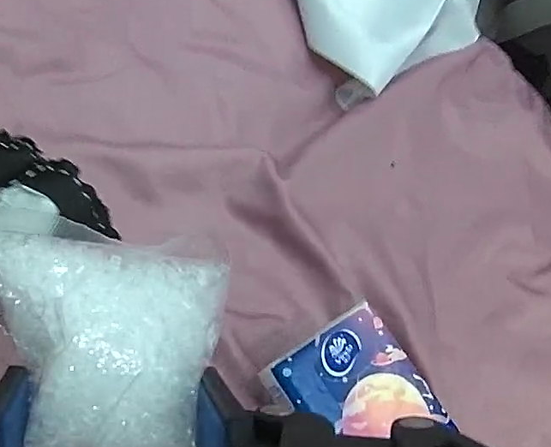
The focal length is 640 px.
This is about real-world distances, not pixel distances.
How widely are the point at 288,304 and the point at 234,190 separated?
0.188ft

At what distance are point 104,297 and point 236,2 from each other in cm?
25.1

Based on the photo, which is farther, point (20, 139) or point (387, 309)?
point (387, 309)

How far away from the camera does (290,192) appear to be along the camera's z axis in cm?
29.8

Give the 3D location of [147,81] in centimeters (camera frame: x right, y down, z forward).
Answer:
(-5.9, -6.7, 29.3)

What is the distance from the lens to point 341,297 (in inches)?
11.71

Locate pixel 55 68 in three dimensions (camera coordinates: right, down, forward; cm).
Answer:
(-9.7, -7.1, 26.9)

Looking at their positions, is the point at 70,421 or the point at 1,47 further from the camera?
the point at 1,47

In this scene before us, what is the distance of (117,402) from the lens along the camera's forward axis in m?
0.128

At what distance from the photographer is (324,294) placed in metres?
0.295

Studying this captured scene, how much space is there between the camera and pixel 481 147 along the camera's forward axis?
0.403 meters

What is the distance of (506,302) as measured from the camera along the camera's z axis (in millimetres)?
361

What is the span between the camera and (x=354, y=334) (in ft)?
0.894

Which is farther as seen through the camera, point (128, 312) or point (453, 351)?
point (453, 351)

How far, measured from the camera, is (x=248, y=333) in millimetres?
265

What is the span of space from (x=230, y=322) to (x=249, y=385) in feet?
0.092

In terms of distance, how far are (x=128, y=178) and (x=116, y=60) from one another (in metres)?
0.063

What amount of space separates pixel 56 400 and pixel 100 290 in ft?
0.088

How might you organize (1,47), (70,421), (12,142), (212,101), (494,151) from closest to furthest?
(70,421) → (12,142) → (1,47) → (212,101) → (494,151)

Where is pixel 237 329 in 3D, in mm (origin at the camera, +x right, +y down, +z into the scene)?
(-15, 44, 264)

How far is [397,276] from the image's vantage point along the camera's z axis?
323mm

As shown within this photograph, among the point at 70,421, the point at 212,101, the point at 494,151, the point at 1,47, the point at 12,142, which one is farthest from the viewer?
the point at 494,151

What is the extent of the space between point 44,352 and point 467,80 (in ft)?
1.217
